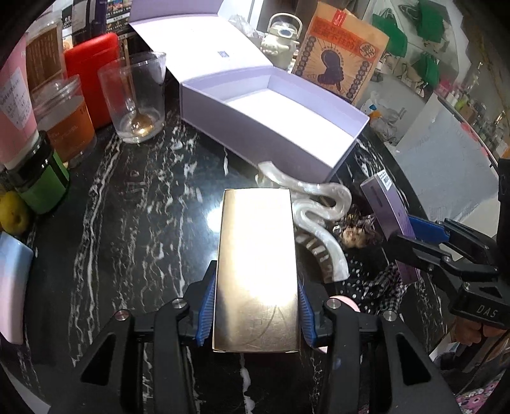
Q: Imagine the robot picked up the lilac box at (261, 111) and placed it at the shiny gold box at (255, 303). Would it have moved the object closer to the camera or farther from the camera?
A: closer
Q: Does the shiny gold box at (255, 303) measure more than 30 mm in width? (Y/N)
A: Y
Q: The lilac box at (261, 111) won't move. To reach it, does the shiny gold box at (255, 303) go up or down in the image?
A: up
